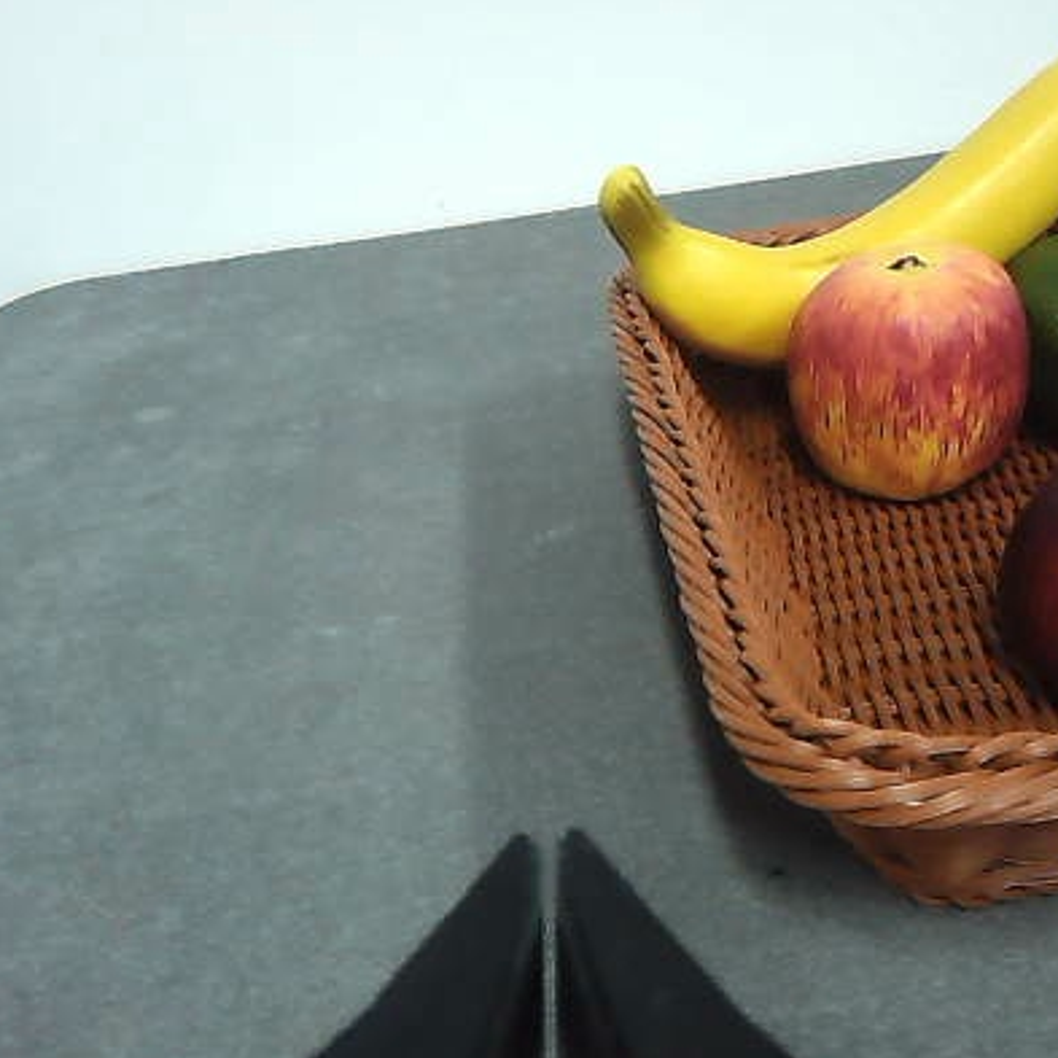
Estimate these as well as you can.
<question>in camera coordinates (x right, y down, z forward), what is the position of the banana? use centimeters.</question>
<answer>(5.6, -9.1, 39.1)</answer>
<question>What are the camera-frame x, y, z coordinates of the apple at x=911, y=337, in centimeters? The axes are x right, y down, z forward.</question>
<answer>(10.0, -6.6, 34.0)</answer>
